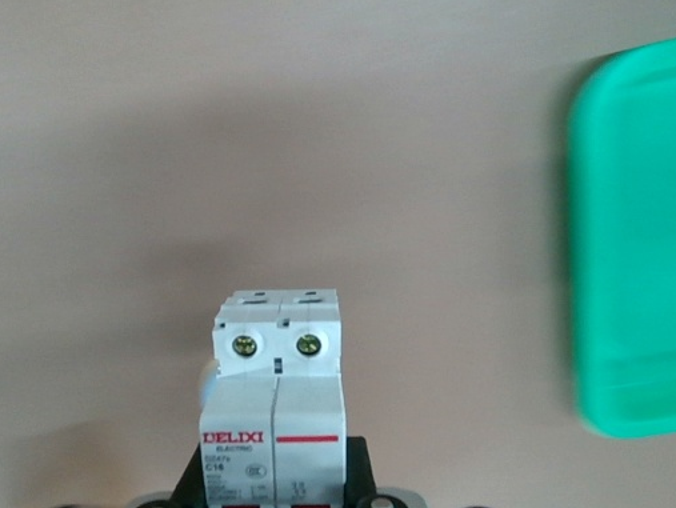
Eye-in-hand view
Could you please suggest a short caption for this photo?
White circuit breaker and green plastic object
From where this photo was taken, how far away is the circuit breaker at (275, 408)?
around 12.9 centimeters
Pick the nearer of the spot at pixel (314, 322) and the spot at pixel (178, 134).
the spot at pixel (314, 322)
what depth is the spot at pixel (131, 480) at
around 40.6 centimeters
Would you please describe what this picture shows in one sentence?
A white two-pole DELIXI circuit breaker is held by a black gripper at the bottom of the view, above a plain greyish-beige surface with a bright green, round-cornered object partly visible on the right.
